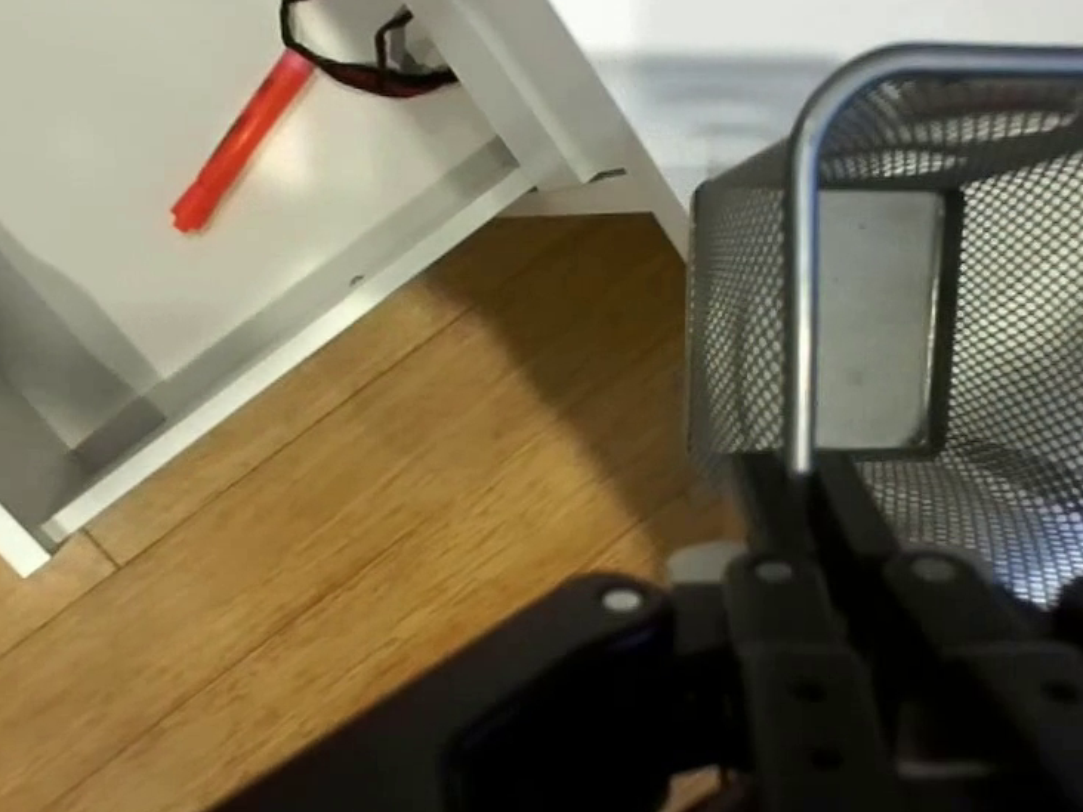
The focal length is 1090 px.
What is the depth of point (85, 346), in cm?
63.1
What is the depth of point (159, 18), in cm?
61.1
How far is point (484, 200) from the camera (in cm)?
55.3
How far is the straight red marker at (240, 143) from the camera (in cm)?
63.0
